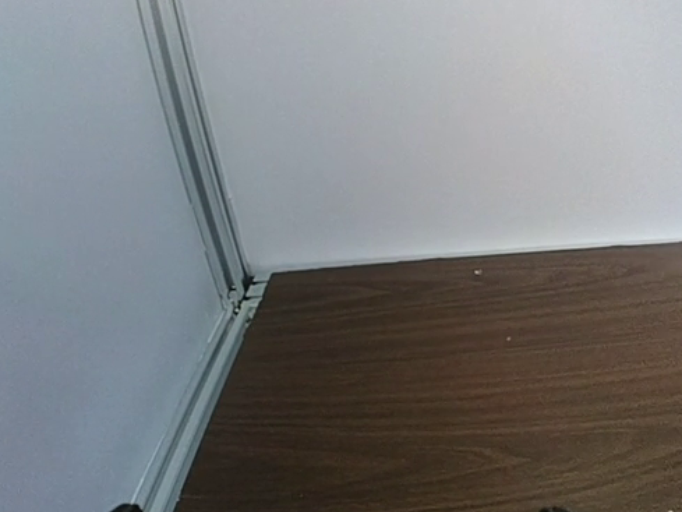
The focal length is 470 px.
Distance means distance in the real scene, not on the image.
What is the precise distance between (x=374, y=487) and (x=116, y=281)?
224 millimetres

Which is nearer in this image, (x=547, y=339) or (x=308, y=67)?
(x=547, y=339)

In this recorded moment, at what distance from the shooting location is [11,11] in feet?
0.672

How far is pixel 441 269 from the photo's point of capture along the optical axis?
0.432 m

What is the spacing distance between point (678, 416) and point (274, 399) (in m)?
0.270

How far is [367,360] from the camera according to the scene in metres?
0.333

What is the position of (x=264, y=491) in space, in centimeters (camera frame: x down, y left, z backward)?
(13.4, 4.4, -24.2)

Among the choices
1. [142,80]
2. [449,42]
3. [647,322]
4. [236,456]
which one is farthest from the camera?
[449,42]

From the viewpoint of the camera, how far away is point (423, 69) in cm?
40.0

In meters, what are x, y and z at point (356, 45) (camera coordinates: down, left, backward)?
(-0.191, -0.014, -0.397)

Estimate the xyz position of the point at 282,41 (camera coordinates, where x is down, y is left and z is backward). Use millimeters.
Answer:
(-199, 53, -402)

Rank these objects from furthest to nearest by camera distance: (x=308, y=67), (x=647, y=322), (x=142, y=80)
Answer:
(x=308, y=67), (x=142, y=80), (x=647, y=322)

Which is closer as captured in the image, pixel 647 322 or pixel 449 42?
pixel 647 322

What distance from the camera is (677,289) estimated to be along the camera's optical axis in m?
0.340

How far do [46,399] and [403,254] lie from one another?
34.8 cm

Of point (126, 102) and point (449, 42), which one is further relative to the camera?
point (449, 42)

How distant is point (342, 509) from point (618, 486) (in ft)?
0.499

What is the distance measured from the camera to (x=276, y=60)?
41.0cm

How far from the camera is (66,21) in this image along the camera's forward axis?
0.257 metres

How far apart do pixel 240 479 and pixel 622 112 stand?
451 mm

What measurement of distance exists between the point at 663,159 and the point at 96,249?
51.4 centimetres

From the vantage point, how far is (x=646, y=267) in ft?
1.243

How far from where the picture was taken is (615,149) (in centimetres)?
40.2
